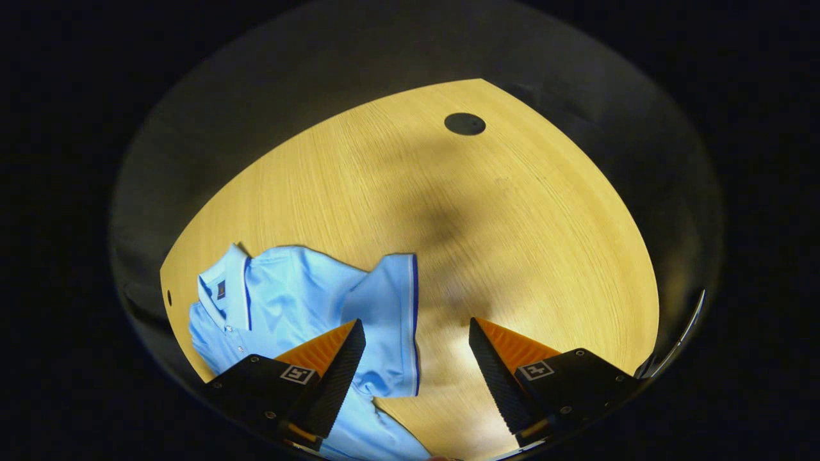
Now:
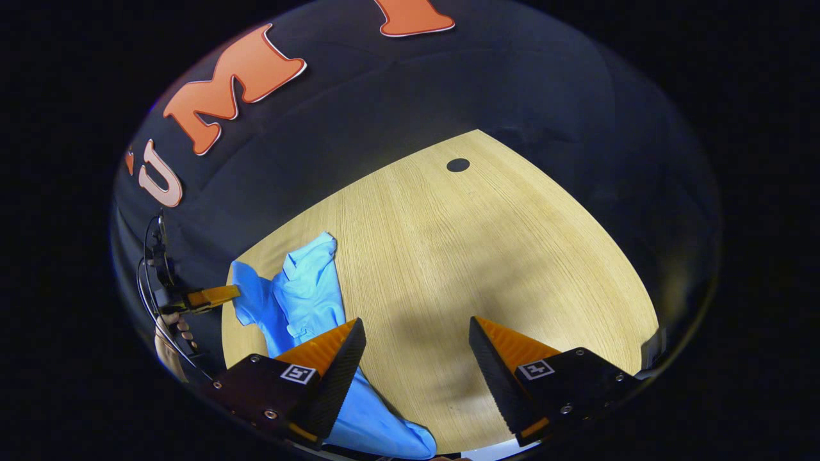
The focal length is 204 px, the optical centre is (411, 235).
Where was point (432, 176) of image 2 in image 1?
[421, 137]
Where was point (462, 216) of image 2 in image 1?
[493, 232]
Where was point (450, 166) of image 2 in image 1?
[450, 124]
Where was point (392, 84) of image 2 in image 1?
out of view
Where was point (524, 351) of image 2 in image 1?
on the gripper
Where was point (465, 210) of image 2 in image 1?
[497, 221]
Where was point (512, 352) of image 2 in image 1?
on the gripper
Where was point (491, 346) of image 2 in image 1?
on the gripper
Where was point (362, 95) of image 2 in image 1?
out of view
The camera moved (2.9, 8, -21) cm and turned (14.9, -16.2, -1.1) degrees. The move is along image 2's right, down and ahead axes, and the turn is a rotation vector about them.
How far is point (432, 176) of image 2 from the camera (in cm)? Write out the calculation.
Match in image 1: (421, 137)
Lens distortion: too large to triangulate
Estimated depth: about 44.9 cm
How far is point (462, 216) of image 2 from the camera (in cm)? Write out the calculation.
Match in image 1: (493, 232)
Lens distortion: small
Without the rotation = (493, 232) rotated by (-14.9, 16.2, 1.1) degrees = (575, 294)
Shift in x = 575 - 462 = 113 px
Pixels from centre = 575 - 411 = 164 px
Depth = (focal length * move right - pixels from centre * move ahead) / shift = (204 * 2.9 - 164 * (-21)) / 113 = (591.6 - (-3444)) / 113 = 4035.6 / 113 = 35.7 cm
